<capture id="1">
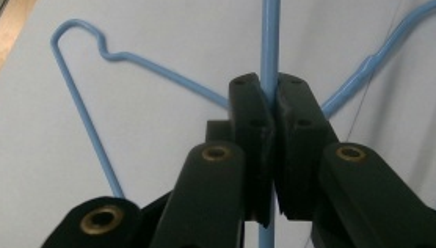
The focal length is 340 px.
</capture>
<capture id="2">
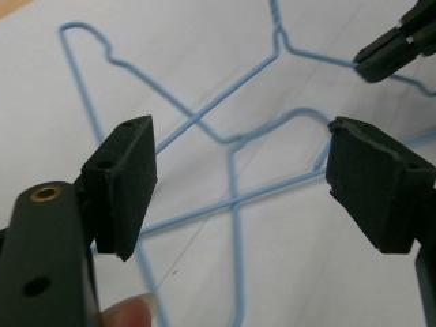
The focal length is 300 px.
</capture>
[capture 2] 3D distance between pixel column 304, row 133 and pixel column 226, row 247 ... 12 cm
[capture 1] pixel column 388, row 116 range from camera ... 14 cm
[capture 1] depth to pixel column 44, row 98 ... 26 cm
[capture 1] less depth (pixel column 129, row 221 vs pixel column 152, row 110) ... pixel column 129, row 221
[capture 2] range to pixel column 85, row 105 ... 26 cm
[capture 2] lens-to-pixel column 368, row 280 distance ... 21 cm
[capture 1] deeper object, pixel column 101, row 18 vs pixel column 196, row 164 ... pixel column 101, row 18
